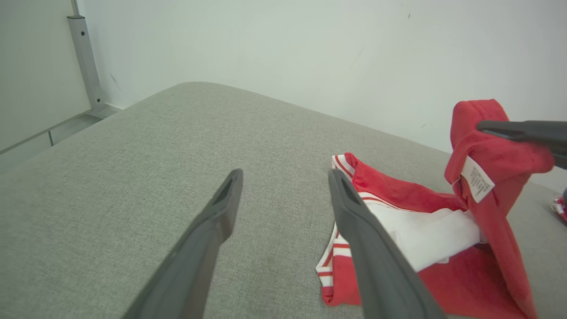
(1) Estimate how far from the lens the white care label @ (x=478, y=178) is.
1) 10 cm
2) 17 cm
Solution: 2
(2) the depth at the spot at (x=303, y=75)?
1) 34 cm
2) 61 cm
3) 195 cm
4) 109 cm
Solution: 2
(3) what's the real distance the spot at (x=466, y=279) to the white care label @ (x=478, y=178)
1) 11 cm
2) 21 cm
Solution: 1
(4) Note to self: check how much farther the spot at (x=169, y=169) is from the camera than the spot at (x=136, y=223).
1) 5 cm
2) 3 cm
Solution: 1
(5) Of the spot at (x=209, y=144) and the spot at (x=466, y=279), which sits deeper in the scene?
1) the spot at (x=466, y=279)
2) the spot at (x=209, y=144)
Solution: 2
(6) Can you tell how far the spot at (x=156, y=165) is from the camera?
1) 25 cm
2) 48 cm
3) 95 cm
Solution: 1
